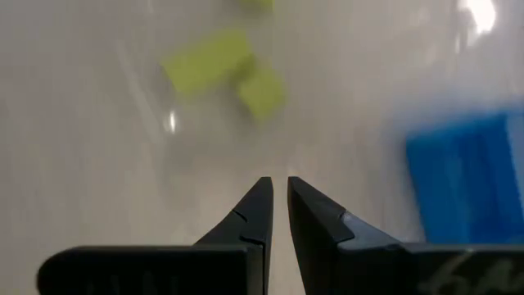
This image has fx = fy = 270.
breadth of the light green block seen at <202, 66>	2.8cm.
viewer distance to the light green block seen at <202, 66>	18.0cm.
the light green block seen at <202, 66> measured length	5.8cm.
